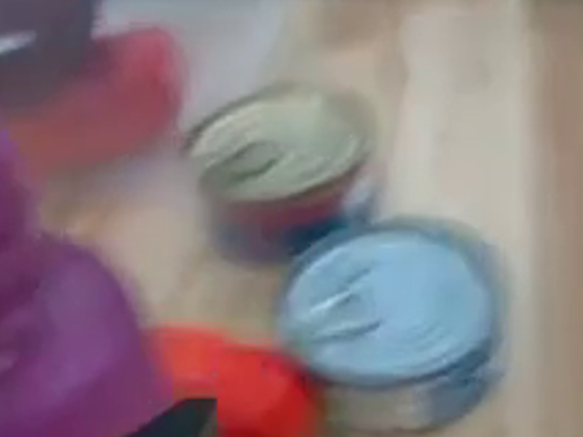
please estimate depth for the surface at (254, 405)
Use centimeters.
Its depth is about 29.2 cm.
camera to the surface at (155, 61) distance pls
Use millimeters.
Estimated at 410 mm.
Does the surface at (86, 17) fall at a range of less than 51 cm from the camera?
yes
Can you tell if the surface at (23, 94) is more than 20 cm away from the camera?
yes
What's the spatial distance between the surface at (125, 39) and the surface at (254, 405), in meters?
Roughly 0.184 m in a straight line.
